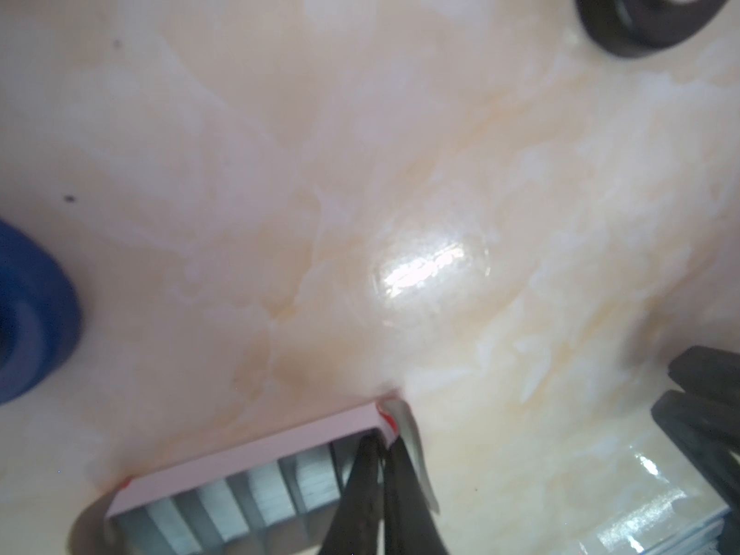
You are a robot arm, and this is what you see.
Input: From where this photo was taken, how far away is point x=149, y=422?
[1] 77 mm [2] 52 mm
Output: [1] 77 mm
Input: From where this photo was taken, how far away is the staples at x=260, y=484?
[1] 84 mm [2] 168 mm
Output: [1] 84 mm
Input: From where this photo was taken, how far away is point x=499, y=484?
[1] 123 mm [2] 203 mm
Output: [1] 123 mm
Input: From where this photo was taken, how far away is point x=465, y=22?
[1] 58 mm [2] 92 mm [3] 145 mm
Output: [1] 58 mm
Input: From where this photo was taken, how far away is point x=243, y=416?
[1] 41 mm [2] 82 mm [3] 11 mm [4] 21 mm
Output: [2] 82 mm
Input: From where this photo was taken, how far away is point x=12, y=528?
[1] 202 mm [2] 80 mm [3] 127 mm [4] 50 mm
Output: [2] 80 mm
